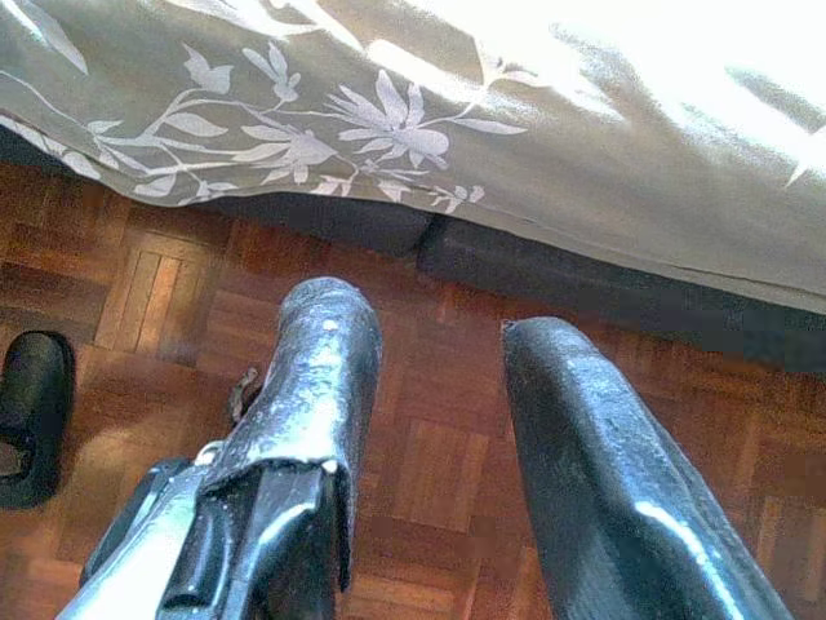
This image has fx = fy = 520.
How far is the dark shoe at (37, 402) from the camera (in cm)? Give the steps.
Actual span ≈ 21.7 cm
Endpoints: (37, 331), (37, 505)
Span in the image = 505 - 331 = 174 px
Depth = focal length × actual span / span in the image = 520 × 21.7 / 174 = 64.9 cm
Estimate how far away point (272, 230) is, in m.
0.691
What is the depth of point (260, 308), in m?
0.688
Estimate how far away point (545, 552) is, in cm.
8.0
